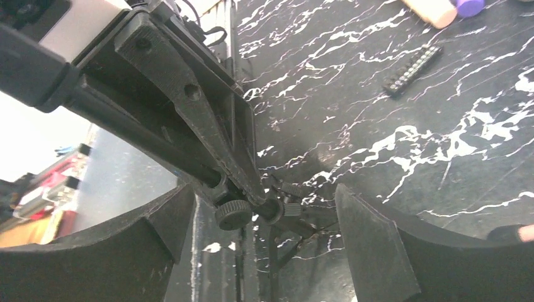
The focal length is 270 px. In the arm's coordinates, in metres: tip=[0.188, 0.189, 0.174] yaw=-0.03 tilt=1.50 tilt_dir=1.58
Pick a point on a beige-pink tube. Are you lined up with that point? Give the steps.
Beige-pink tube: pixel (436, 12)
Where the gripper would land if lowered straight down: (350, 256)
Gap right in the image ≈ 0.162 m
Gap up in the image ≈ 0.247 m
Image right, in the arm's axes = (cos(yaw), sin(yaw)) = (cos(-0.03), sin(-0.03)) = (1.000, -0.030)
Image up, in the arm's axes = (-sin(yaw), cos(yaw)) = (0.030, 1.000)
Move = gap right × image right + gap up × image up = 0.162 × (1.000, -0.030) + 0.247 × (0.030, 1.000) = (0.169, 0.242) m
New position = tip + move = (0.188, 0.189) + (0.169, 0.242) = (0.357, 0.431) m
Length of the move = √(0.169² + 0.242²) = 0.295 m
Lined up (within 0.02 m)? 0.295 ≥ 0.02, so no
